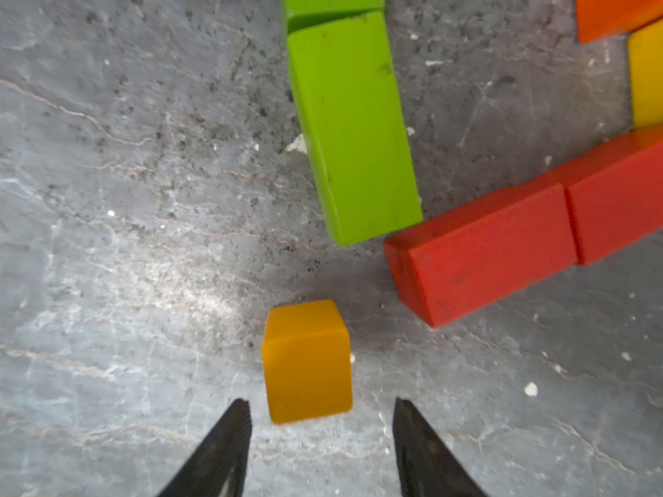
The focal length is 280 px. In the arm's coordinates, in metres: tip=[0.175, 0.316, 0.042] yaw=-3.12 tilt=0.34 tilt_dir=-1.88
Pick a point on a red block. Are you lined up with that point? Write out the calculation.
Red block: pixel (481, 252)
Where the gripper would land: (328, 406)
Gap right in the picture ≈ 0.053 m
Gap up in the picture ≈ 0.050 m
Picture right, in the arm's axes = (cos(yaw), sin(yaw)) = (cos(-3.12), sin(-3.12)) = (-1.000, -0.022)
Picture up, in the arm's axes = (-sin(yaw), cos(yaw)) = (0.022, -1.000)
Move = gap right × picture right + gap up × picture up = 0.053 × (-1.000, -0.022) + 0.050 × (0.022, -1.000) = (-0.052, -0.051) m
Target = tip + move = (0.175, 0.316) + (-0.052, -0.051) = (0.123, 0.265) m
Length of the move = √((-0.052)² + (-0.051)²) = 0.073 m
Lined up (within 0.02 m)? 0.073 ≥ 0.02, so no
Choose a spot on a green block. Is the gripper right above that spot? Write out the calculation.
Green block: pixel (339, 53)
Where the gripper would land: (328, 406)
Gap right in the picture ≈ 0.002 m
Gap up in the picture ≈ 0.105 m
Picture right, in the arm's axes = (cos(yaw), sin(yaw)) = (cos(-3.12), sin(-3.12)) = (-1.000, -0.022)
Picture up, in the arm's axes = (-sin(yaw), cos(yaw)) = (0.022, -1.000)
Move = gap right × picture right + gap up × picture up = 0.002 × (-1.000, -0.022) + 0.105 × (0.022, -1.000) = (0.000, -0.105) m
Target = tip + move = (0.175, 0.316) + (0.000, -0.105) = (0.175, 0.211) m
Length of the move = √(0.000² + (-0.105)²) = 0.105 m
Lined up (within 0.02 m)? 0.105 ≥ 0.02, so no
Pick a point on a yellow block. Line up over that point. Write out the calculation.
Yellow block: pixel (305, 342)
Where the gripper would land: (328, 406)
Gap right in the picture ≈ -0.009 m
Gap up in the picture ≈ 0.022 m
Picture right, in the arm's axes = (cos(yaw), sin(yaw)) = (cos(-3.12), sin(-3.12)) = (-1.000, -0.022)
Picture up, in the arm's axes = (-sin(yaw), cos(yaw)) = (0.022, -1.000)
Move = gap right × picture right + gap up × picture up = -0.009 × (-1.000, -0.022) + 0.022 × (0.022, -1.000) = (0.009, -0.022) m
Target = tip + move = (0.175, 0.316) + (0.009, -0.022) = (0.184, 0.294) m
Length of the move = √(0.009² + (-0.022)²) = 0.024 m
Lined up before the move (within 0.02 m)? 0.024 ≥ 0.02, so no
